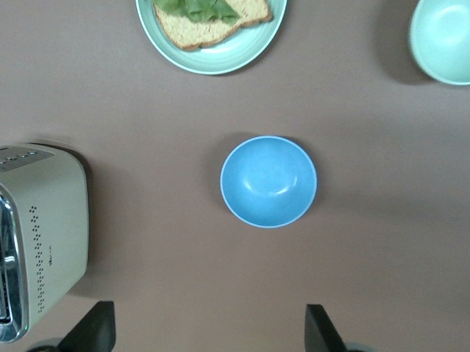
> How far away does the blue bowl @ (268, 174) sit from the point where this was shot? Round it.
approx. 0.50 m
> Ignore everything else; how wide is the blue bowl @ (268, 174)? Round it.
approx. 0.14 m
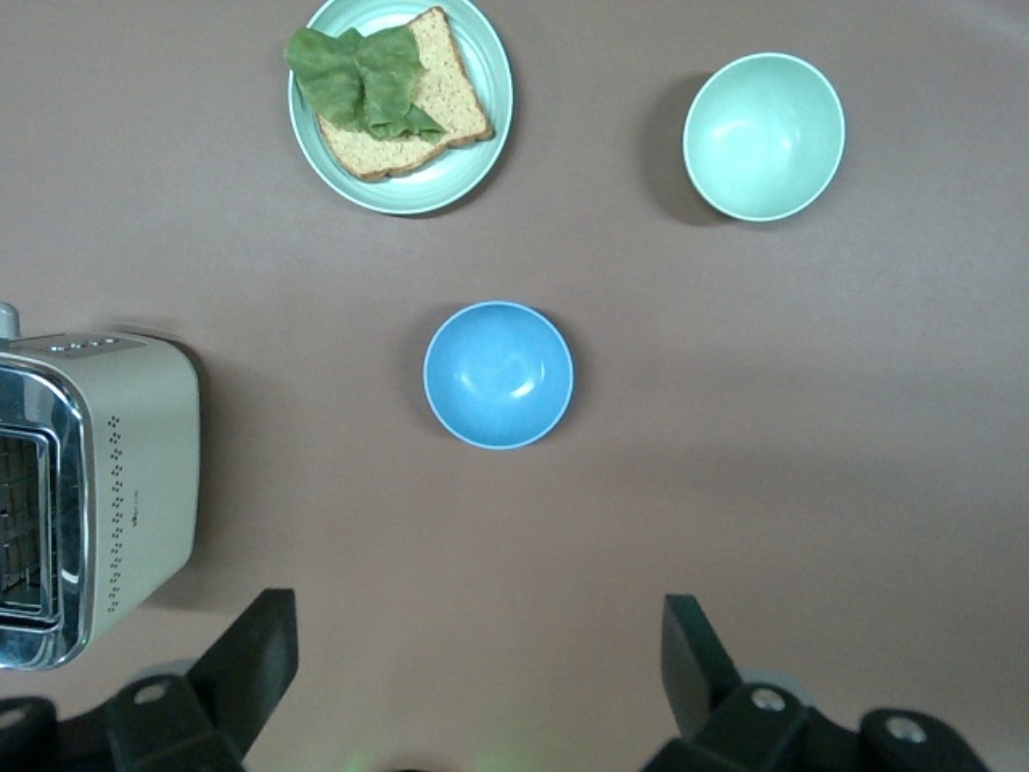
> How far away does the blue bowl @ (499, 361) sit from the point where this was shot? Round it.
approx. 0.61 m
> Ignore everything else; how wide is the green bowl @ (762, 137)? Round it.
approx. 0.13 m
